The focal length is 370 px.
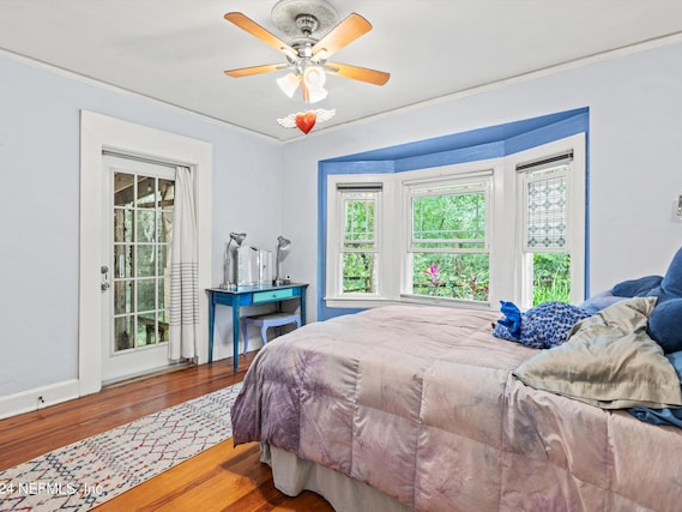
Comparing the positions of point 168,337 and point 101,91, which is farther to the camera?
point 168,337

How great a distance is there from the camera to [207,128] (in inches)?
153

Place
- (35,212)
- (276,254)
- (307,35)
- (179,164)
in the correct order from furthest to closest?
(276,254), (179,164), (35,212), (307,35)

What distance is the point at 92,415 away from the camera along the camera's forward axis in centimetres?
271

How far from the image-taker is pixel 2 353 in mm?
2676

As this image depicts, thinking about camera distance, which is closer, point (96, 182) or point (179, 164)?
point (96, 182)

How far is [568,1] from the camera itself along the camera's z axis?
78.5 inches

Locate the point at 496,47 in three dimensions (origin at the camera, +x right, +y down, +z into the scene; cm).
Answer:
(106, -141, 246)

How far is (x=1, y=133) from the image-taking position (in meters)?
2.66

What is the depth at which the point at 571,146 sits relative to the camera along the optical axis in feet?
8.95

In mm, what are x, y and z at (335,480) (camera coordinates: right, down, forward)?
(-25, 1023, 1684)

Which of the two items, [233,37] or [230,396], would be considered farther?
[230,396]

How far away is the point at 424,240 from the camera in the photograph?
3.99m

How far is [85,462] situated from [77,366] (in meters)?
1.19

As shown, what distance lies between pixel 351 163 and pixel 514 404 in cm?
350

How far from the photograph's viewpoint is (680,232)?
2.22 meters

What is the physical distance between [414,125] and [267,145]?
1.88 metres

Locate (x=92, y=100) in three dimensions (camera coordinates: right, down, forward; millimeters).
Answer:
(-2015, -1270, 3076)

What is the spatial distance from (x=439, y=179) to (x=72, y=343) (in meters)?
3.59

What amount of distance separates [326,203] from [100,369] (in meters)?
2.70

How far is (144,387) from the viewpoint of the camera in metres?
3.22

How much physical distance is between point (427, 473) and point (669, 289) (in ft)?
3.90

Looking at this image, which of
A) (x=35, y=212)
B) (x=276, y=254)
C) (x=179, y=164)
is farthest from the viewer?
(x=276, y=254)
